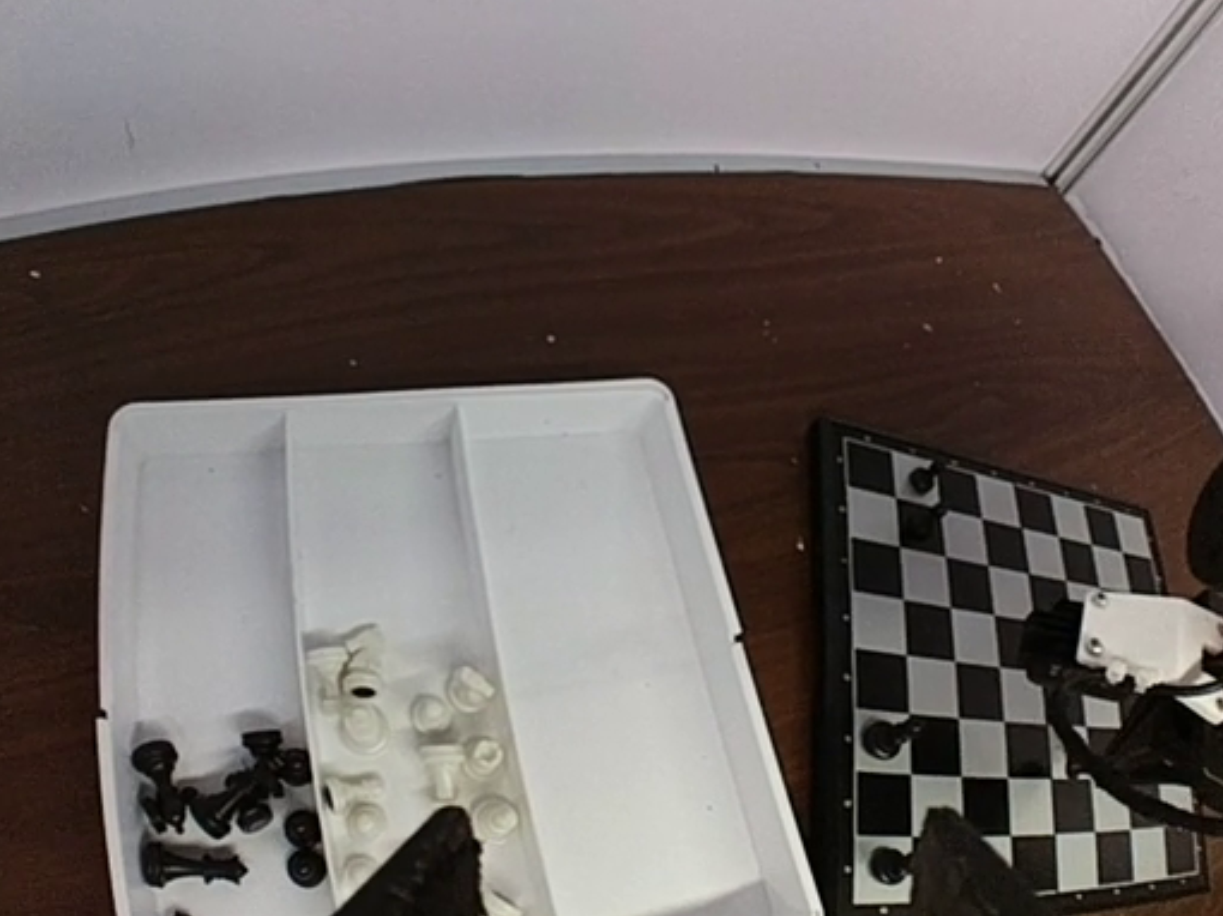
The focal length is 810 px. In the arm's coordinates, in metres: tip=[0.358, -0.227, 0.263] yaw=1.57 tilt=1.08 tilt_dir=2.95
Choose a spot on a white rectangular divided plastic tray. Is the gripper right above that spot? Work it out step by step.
White rectangular divided plastic tray: at (516, 531)
Going straight down, the gripper lands at: (495, 898)
Offset right in the picture ~ -0.007 m (measured parallel to the ground, though from here the point appears right of the landing spot)
Offset up in the picture ~ 0.169 m
Picture right, in the arm's axes = (cos(yaw), sin(yaw)) = (cos(1.57), sin(1.57)) = (0.001, 1.000)
Picture up, in the arm's axes = (-sin(yaw), cos(yaw)) = (-1.000, 0.001)
Move = offset right * picture right + offset up * picture up = -0.007 * (0.001, 1.000) + 0.169 * (-1.000, 0.001) = (-0.169, -0.007) m
Goal = tip + move = (0.358, -0.227) + (-0.169, -0.007) = (0.189, -0.234) m
Length of the move = sqrt((-0.169)**2 + (-0.007)**2) = 0.169 m
Lined up (within 0.02 m)? 0.169 >= 0.02, so no
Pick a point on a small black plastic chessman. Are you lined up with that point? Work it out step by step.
Small black plastic chessman: at (166, 866)
Going straight down, the gripper lands at: (495, 898)
Offset right in the picture ~ -0.132 m
Offset up in the picture ~ -0.012 m (measured parallel to the ground, though from here the point appears above the landing spot)
Picture right, in the arm's axes = (cos(yaw), sin(yaw)) = (cos(1.57), sin(1.57)) = (0.001, 1.000)
Picture up, in the arm's axes = (-sin(yaw), cos(yaw)) = (-1.000, 0.001)
Move = offset right * picture right + offset up * picture up = -0.132 * (0.001, 1.000) + (-0.012) * (-1.000, 0.001) = (0.012, -0.132) m
Goal = tip + move = (0.358, -0.227) + (0.012, -0.132) = (0.370, -0.359) m
Length of the move = sqrt(0.012**2 + (-0.132)**2) = 0.133 m
Lined up (within 0.02 m)? 0.133 >= 0.02, so no
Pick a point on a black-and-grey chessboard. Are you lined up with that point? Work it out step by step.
Black-and-grey chessboard: at (934, 576)
Going straight down, the gripper lands at: (495, 898)
Offset right in the picture ~ 0.220 m
Offset up in the picture ~ 0.176 m
Picture right, in the arm's axes = (cos(yaw), sin(yaw)) = (cos(1.57), sin(1.57)) = (0.001, 1.000)
Picture up, in the arm's axes = (-sin(yaw), cos(yaw)) = (-1.000, 0.001)
Move = offset right * picture right + offset up * picture up = 0.220 * (0.001, 1.000) + 0.176 * (-1.000, 0.001) = (-0.176, 0.220) m
Goal = tip + move = (0.358, -0.227) + (-0.176, 0.220) = (0.182, -0.007) m
Length of the move = sqrt((-0.176)**2 + 0.220**2) = 0.282 m
Lined up (within 0.02 m)? 0.282 >= 0.02, so no
